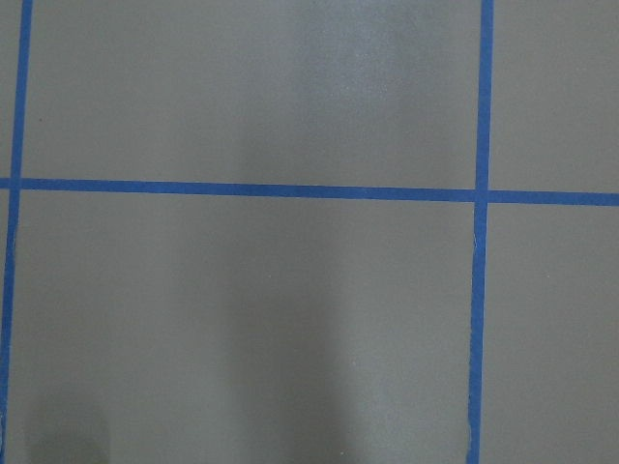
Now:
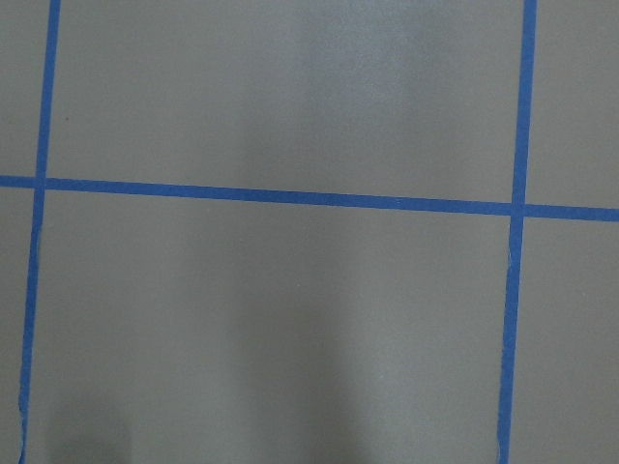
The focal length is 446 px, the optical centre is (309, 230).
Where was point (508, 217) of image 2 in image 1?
[472, 204]
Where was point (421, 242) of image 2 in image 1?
[388, 230]
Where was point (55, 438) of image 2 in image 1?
[34, 435]
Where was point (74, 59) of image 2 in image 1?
[47, 61]
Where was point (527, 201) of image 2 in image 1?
[490, 187]
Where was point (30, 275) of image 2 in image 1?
[7, 274]
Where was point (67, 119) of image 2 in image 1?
[40, 120]
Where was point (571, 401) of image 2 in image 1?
[539, 382]
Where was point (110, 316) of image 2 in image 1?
[87, 312]
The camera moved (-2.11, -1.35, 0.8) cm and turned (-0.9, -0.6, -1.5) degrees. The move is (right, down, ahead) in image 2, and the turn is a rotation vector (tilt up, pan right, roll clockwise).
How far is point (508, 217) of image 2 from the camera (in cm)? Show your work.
In image 1: (472, 204)
Lens distortion: small
Corrected for the turn = (472, 204) rotated by (0.9, 0.6, 1.5) degrees = (478, 201)
Disparity in x = 478 − 508 = -30 px
Pixels from centre = 478 − 309 = 169 px
Depth = (focal length × move right − pixels from centre × move ahead) ÷ disparity = (446 × (-2.11) − 169 × 0.8) ÷ (-30) = (-941.06 − 135.2) ÷ (-30) = -1076.26 ÷ (-30) = 35.9 cm
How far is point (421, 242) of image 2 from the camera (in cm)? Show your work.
In image 1: (388, 230)
Lens distortion: small
Corrected for the turn = (388, 230) rotated by (0.9, 0.6, 1.5) degrees = (393, 225)
Disparity in x = 393 − 421 = -28 px
Pixels from centre = 393 − 309 = 84 px
Depth = (focal length × move right − pixels from centre × move ahead) ÷ disparity = (446 × (-2.11) − 84 × 0.8) ÷ (-28) = (-941.06 − 67.2) ÷ (-28) = -1008.26 ÷ (-28) = 36.0 cm
